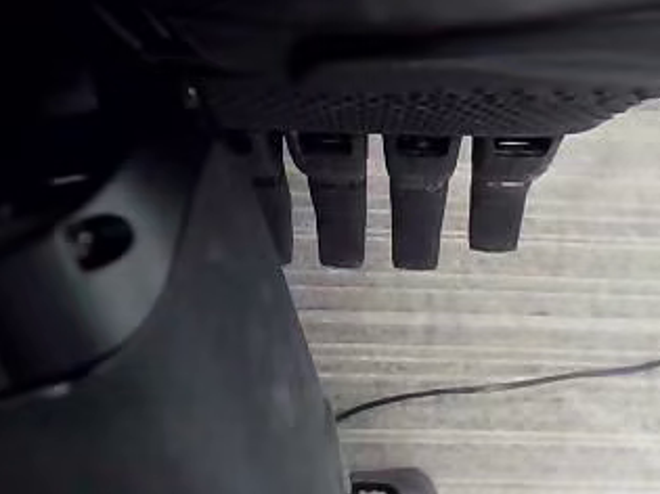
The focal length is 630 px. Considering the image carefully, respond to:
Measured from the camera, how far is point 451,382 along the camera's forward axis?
65.3 cm

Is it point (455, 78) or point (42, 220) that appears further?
point (455, 78)

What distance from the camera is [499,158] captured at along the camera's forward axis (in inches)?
4.77

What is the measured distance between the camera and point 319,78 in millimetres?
71

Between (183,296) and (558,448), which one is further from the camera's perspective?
(558,448)

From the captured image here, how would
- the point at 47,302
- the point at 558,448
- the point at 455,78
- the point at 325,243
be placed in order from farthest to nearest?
the point at 558,448
the point at 325,243
the point at 455,78
the point at 47,302

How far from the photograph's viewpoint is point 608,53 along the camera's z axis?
64 millimetres

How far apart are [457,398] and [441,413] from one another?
23 mm

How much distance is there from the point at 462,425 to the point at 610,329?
187 millimetres

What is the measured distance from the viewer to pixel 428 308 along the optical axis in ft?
2.17

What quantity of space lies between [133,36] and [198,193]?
16 millimetres

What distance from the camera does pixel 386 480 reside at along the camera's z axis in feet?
1.98

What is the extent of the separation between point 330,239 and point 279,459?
0.314ft

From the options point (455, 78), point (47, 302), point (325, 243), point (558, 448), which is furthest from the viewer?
point (558, 448)

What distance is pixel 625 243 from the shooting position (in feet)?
2.14

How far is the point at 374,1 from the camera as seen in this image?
0.201ft

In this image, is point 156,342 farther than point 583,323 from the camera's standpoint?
No

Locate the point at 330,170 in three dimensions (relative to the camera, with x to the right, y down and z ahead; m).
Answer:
(0.000, -0.014, 0.114)

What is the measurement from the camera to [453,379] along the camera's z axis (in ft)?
2.14

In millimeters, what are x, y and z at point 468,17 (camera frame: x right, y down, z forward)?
(14, -24, 63)

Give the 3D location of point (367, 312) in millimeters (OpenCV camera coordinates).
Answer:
(40, 69, 665)

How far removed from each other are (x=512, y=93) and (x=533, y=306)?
61.4cm

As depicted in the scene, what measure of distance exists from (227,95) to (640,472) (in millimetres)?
697
